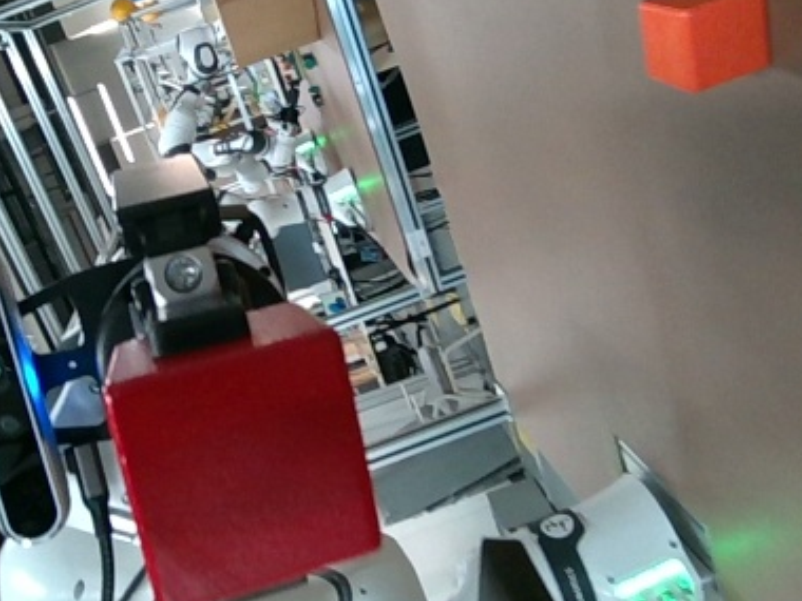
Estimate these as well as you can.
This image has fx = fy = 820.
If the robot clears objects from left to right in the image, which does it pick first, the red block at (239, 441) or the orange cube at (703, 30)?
the red block
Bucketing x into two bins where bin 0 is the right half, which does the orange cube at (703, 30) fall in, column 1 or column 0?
column 0
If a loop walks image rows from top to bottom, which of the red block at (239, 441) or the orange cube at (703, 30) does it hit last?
the red block
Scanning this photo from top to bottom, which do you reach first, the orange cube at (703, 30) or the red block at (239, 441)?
the orange cube
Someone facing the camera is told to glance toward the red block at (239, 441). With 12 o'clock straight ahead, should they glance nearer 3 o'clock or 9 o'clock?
3 o'clock
